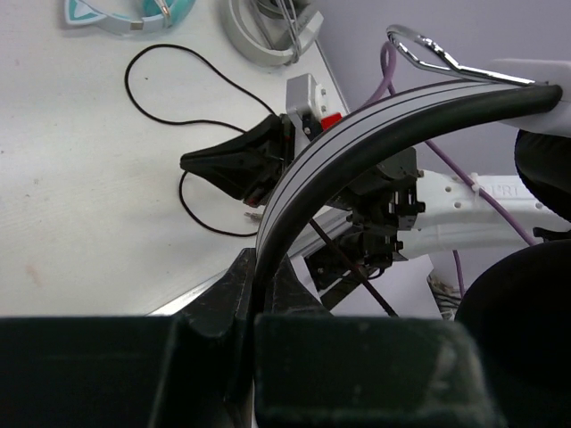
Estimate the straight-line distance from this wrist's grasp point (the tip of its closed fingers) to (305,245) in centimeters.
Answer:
49.7

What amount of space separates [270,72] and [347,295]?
471 millimetres

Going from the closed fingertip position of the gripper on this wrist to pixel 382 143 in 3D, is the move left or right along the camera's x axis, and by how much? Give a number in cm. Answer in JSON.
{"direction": "right", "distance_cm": 3.1}

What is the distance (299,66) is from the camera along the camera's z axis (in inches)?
29.81

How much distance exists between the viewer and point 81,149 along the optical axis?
1.465 feet

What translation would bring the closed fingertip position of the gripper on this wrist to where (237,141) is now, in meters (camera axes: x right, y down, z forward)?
(-0.039, -0.099, 0.228)

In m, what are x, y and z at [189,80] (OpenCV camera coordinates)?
(-0.147, -0.225, 0.573)

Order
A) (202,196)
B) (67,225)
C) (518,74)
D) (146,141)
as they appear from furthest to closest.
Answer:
(202,196) → (146,141) → (67,225) → (518,74)

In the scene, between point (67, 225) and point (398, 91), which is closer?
point (67, 225)

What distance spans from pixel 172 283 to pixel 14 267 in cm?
18.0

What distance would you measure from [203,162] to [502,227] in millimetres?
399

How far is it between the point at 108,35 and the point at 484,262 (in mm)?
869

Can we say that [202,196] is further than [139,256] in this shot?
Yes

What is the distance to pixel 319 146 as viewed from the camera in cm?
11.2

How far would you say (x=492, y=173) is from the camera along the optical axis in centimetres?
73.5

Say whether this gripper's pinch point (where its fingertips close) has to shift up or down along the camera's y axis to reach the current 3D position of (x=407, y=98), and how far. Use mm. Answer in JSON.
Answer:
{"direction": "up", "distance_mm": 51}

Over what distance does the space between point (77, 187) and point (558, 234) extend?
59.5 centimetres

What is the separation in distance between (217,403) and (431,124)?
0.078 metres

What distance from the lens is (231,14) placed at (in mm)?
611

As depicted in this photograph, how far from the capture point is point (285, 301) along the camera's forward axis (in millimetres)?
88

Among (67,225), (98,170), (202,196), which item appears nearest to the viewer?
(67,225)

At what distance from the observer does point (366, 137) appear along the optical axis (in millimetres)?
93

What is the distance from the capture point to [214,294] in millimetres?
94

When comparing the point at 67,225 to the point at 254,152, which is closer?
the point at 254,152

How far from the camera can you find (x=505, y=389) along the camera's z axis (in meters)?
0.146

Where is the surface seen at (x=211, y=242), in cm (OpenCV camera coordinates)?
(-10.3, 3.9, 53.2)

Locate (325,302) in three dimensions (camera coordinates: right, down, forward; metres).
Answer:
(0.087, 0.160, 0.657)
